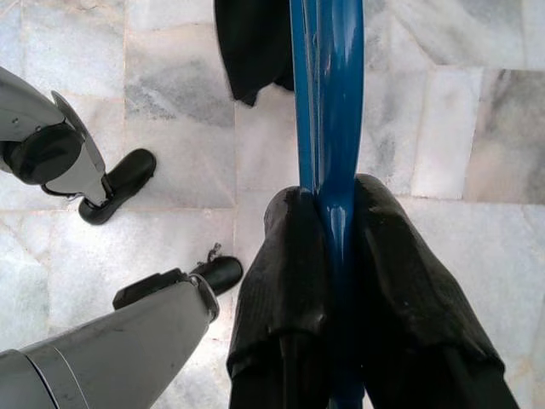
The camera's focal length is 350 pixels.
1. what is distance of point 145,109 to the camera
(Unit: centimeters)
75.0
2. what is distance of point 161,24 to the camera
(Unit: centimeters)
77.4
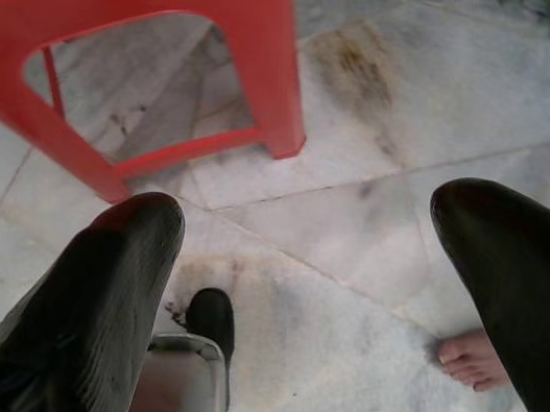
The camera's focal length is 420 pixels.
3. what is distance of the red stool near 128,9 to the camera
(Unit: centimeters)
25.9
4. what is distance of point 138,115 to the camera
(Unit: centimeters)
67.5
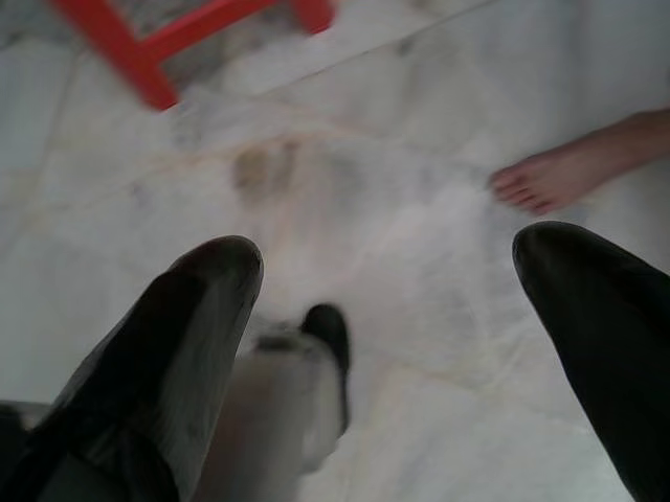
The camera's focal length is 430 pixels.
5. what is distance of the red stool leg near 136,58 to the camera
(Unit: centimeters)
56.2
6. what is distance of point 449,249 to the camera
(Unit: centimeters)
63.2
